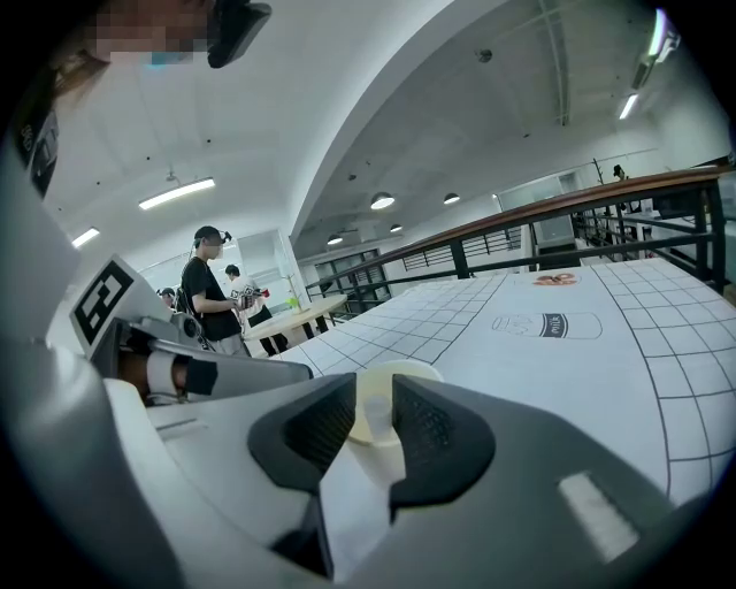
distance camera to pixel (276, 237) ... 3.17 m.
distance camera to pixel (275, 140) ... 1.96 m.
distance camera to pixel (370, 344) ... 0.40 m.
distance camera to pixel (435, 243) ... 0.90 m.
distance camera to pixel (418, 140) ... 2.58 m.
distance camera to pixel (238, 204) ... 2.59 m.
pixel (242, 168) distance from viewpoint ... 2.16 m.
